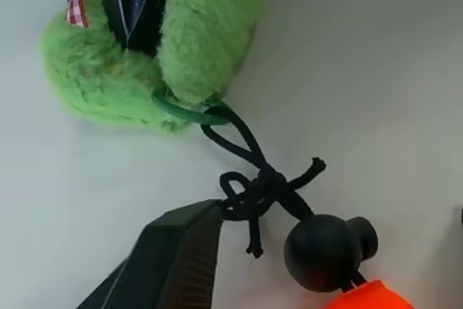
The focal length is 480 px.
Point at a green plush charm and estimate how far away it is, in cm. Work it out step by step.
Pixel: (105, 83)
Edges: (55, 91), (264, 0)
Apparent size = √((264 - 55)² + (91 - 0)²) = 228 px
True size ≈ 6.6 cm
Distance from the camera = focal length · true size / apparent size = 480 · 6.6 / 228 = 13.9 cm
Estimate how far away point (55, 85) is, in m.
0.14
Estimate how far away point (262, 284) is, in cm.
11.8
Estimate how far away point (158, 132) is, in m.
0.15
